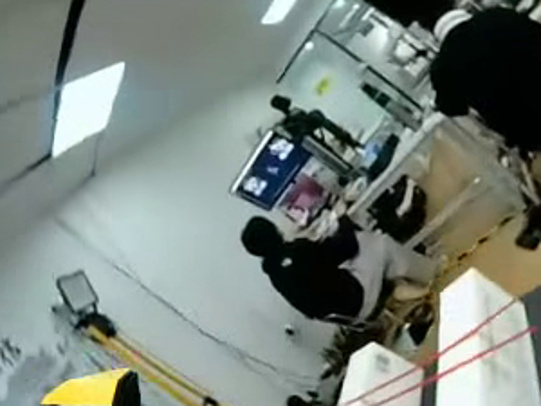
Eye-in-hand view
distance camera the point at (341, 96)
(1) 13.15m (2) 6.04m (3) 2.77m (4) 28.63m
2
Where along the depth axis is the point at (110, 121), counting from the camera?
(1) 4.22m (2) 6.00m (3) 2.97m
3
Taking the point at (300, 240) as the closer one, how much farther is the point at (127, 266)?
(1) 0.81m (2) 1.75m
1
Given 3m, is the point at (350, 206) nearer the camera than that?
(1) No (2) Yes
2
